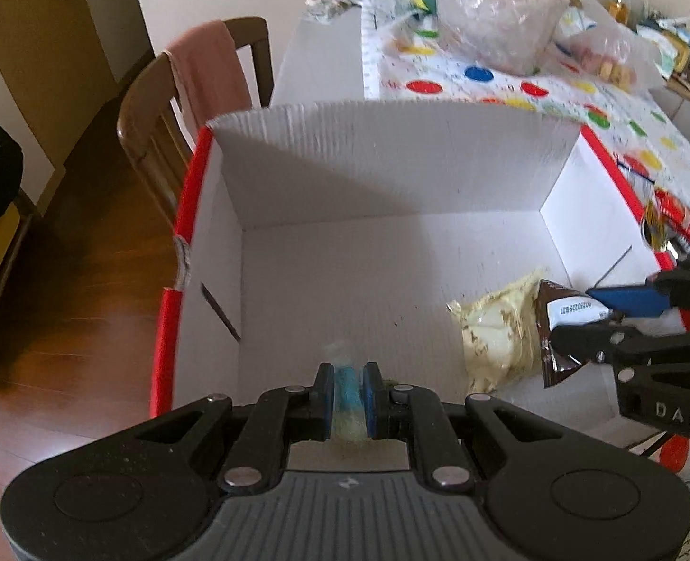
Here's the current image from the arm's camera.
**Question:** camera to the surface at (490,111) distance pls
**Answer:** about 20.2 centimetres

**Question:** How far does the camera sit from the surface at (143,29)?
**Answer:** about 186.4 centimetres

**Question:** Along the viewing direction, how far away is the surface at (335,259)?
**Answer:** about 26.0 centimetres

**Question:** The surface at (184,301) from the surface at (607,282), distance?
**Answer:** about 26.3 centimetres

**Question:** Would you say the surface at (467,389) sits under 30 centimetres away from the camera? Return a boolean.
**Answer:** true

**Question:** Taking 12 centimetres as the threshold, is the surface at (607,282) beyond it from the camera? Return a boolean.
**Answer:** true

